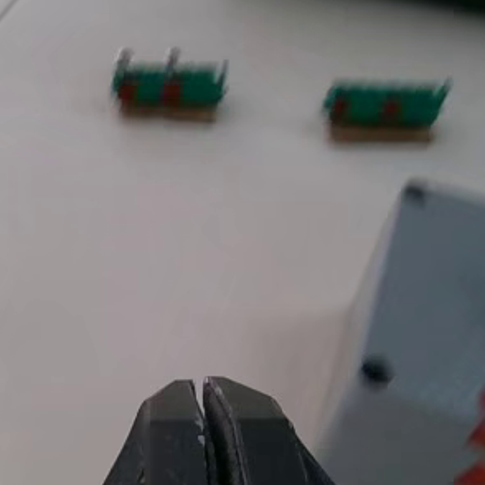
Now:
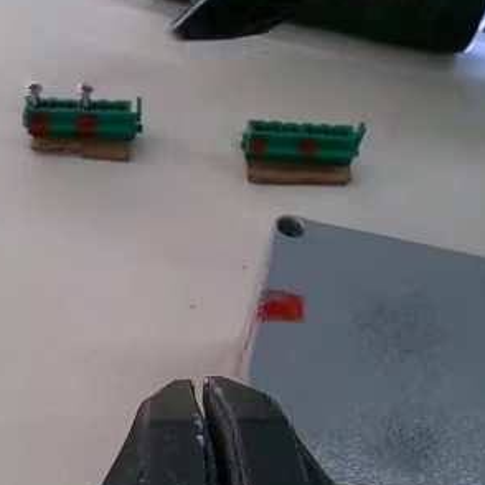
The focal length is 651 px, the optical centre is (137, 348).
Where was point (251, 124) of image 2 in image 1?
[336, 83]
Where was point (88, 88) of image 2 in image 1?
[176, 50]
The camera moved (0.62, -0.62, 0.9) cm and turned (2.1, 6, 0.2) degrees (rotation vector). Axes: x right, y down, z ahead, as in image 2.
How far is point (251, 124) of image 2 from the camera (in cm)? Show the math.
Same point in image 1: (336, 83)
Lens distortion: small
With the camera's turn undone = (336, 83) rotated by (-2.1, -6, -0.2) degrees = (260, 116)
Disparity in x = 260 - 251 = 9 px, too small to triangulate
Depth ~ 23.8 cm
